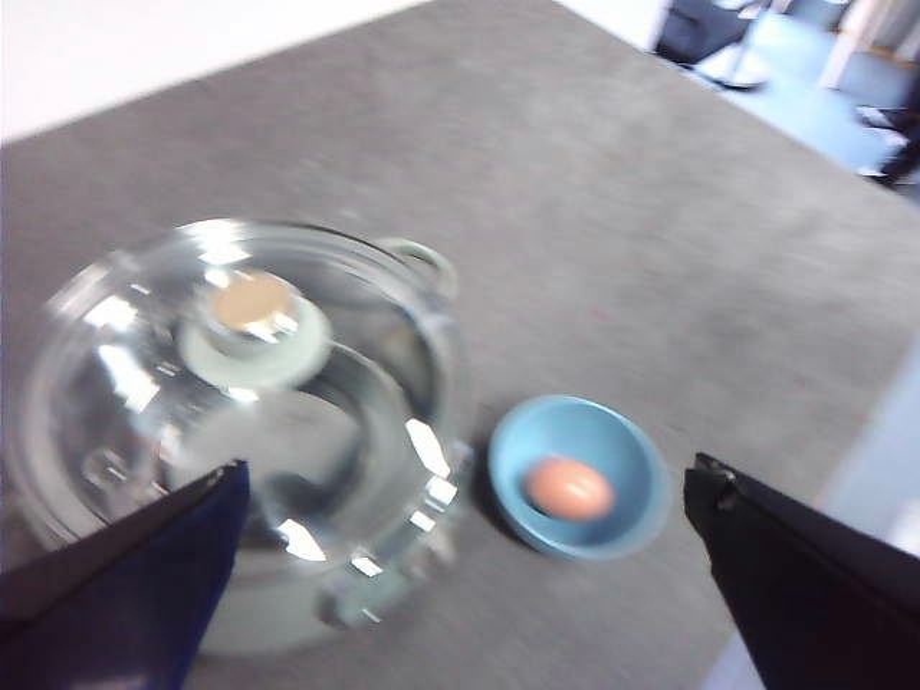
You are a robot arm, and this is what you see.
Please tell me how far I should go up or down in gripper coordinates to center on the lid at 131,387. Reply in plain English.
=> The TCP, moving up or down in gripper coordinates to center on the lid at 131,387, needs to go 78 millimetres down.
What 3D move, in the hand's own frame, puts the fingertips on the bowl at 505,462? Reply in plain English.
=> Measured from the fingertips in gripper coordinates, the bowl at 505,462 lies 25 millimetres right, 176 millimetres down and 303 millimetres forward.
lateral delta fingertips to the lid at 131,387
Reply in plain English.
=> The left-right offset of the lid at 131,387 with respect to the end effector is 189 millimetres left.
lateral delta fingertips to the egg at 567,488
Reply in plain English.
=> The left-right offset of the egg at 567,488 with respect to the end effector is 70 millimetres right.
